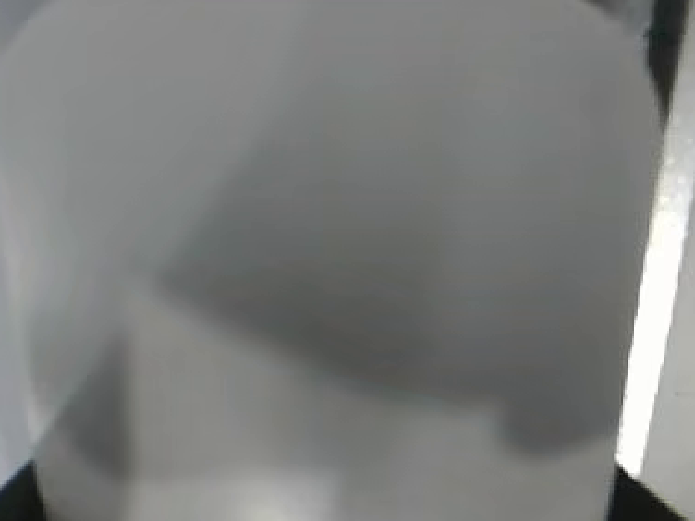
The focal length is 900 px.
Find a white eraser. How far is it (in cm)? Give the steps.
Location: (324, 270)
Edge pixels: (39, 379), (621, 379)
Size in pixels = 621 - 39 = 582 px
Actual size ~ 6.0 cm
Distance = focal length * actual size / size in pixels = 900 * 6.0 / 582 = 9.3 cm
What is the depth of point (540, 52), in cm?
8.1
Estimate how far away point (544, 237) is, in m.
0.087
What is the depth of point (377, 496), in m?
0.098
